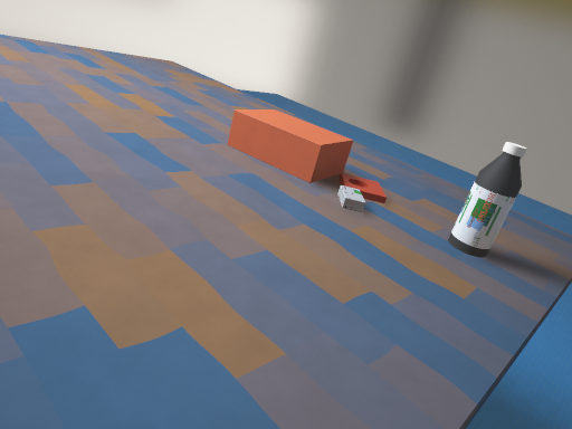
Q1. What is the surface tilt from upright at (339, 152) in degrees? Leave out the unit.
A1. 0

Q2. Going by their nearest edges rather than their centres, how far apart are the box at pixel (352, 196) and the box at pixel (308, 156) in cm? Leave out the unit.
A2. 5.6

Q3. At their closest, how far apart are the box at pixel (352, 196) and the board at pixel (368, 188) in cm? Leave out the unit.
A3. 1.4

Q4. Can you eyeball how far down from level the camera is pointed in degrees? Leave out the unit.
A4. 23

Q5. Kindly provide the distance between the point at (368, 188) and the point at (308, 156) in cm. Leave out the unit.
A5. 13.1

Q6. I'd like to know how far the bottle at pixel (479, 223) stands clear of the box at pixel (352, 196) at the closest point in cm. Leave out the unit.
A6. 14.7

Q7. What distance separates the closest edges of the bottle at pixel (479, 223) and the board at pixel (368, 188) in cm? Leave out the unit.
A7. 13.4

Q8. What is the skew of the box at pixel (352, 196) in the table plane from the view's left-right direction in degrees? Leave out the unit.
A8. 89

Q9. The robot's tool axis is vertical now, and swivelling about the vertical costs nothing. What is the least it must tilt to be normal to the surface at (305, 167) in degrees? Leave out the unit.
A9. 90

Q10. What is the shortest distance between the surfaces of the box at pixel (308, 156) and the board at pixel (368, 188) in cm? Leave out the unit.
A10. 1.2

